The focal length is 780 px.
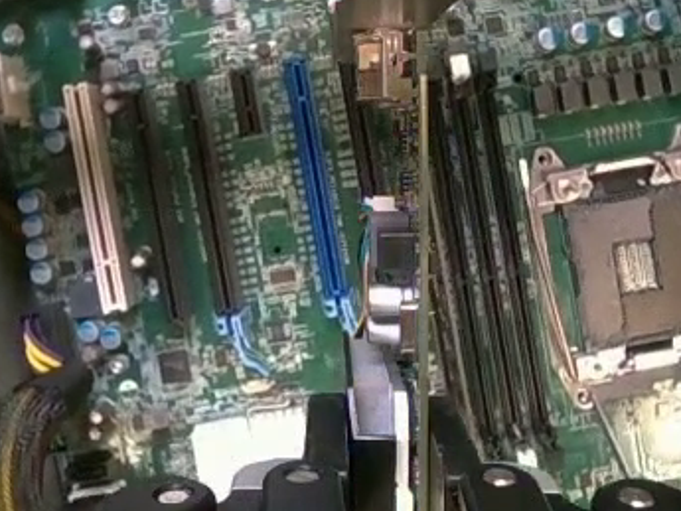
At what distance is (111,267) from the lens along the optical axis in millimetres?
286

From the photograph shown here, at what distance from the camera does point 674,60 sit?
0.293 metres

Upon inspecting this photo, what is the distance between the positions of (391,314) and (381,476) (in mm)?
31

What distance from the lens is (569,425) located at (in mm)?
309

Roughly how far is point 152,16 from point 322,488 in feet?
0.757

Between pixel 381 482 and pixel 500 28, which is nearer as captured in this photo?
pixel 381 482

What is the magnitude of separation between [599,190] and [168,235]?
6.47 inches

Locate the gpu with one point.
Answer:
(425, 273)

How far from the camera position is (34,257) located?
0.290 metres

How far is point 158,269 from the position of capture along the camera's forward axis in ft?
0.976

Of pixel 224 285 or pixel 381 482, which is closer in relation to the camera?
pixel 381 482

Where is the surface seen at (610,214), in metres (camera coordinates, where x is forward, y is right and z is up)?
(0.297, 0.103, 0.016)

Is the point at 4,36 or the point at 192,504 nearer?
the point at 192,504

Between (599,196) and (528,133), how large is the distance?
36mm

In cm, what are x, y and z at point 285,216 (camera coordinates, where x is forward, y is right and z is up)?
(29.8, -2.1, 1.6)

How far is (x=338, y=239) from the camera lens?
0.979ft

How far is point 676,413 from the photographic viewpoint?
308 mm

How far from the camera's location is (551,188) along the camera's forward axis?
11.55 inches
